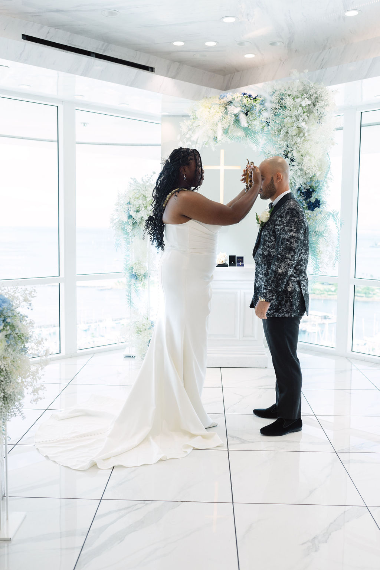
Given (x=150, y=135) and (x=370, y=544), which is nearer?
(x=370, y=544)

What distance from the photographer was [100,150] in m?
5.58

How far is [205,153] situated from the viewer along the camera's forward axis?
5.25 m

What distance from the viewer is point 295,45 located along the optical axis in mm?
4500

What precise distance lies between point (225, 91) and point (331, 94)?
144cm

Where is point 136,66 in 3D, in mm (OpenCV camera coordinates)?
(-528, -2153, 4684)

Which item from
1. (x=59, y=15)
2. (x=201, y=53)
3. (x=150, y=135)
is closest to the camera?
(x=59, y=15)

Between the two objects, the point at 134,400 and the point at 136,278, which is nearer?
the point at 134,400

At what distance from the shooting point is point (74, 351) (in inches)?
214

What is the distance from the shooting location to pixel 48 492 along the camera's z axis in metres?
2.52

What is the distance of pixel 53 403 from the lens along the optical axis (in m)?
3.87

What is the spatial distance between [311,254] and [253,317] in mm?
882

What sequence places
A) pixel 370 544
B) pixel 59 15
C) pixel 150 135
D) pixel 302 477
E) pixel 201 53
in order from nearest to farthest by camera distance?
pixel 370 544, pixel 302 477, pixel 59 15, pixel 201 53, pixel 150 135

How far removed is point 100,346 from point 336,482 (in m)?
3.66

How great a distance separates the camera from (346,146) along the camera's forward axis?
17.8 feet

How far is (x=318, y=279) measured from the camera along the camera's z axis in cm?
580

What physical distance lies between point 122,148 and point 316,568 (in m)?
4.92

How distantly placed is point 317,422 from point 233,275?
186 cm

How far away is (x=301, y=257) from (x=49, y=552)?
2.22 metres

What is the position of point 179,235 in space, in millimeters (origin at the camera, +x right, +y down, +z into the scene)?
(-66, -325, 3096)

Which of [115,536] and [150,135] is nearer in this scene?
[115,536]

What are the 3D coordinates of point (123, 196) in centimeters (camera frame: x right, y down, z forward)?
(-67, -88, 477)

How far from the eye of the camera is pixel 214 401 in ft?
12.9
